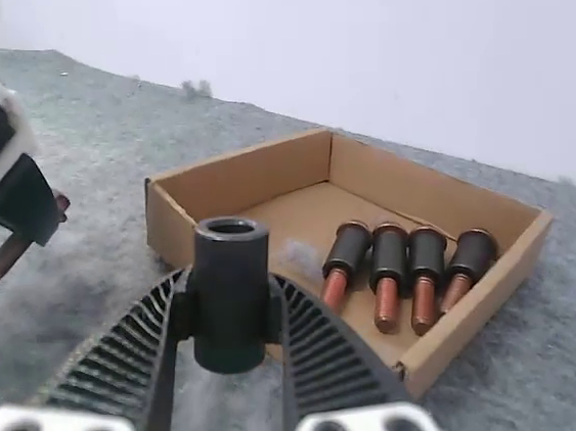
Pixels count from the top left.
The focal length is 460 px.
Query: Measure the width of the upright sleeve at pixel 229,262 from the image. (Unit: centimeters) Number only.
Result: 1.8
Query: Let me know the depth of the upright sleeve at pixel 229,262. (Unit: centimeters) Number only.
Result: 10.8
